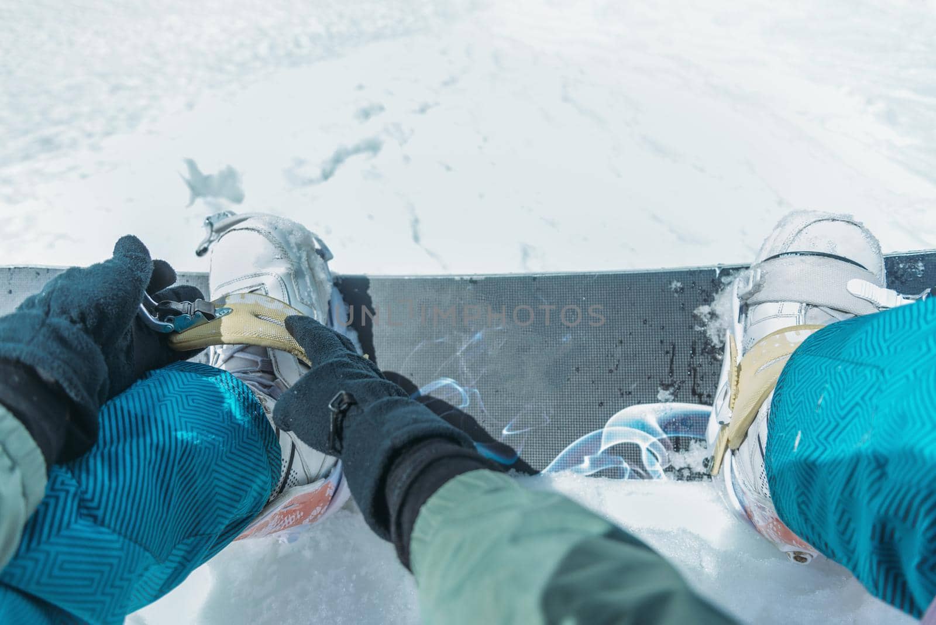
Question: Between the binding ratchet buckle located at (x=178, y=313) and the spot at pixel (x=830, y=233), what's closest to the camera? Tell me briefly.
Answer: The binding ratchet buckle located at (x=178, y=313), it seems.

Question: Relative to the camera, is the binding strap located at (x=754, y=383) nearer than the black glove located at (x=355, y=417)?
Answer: no

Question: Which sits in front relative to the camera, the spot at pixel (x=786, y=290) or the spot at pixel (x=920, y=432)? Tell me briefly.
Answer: That would be the spot at pixel (x=920, y=432).

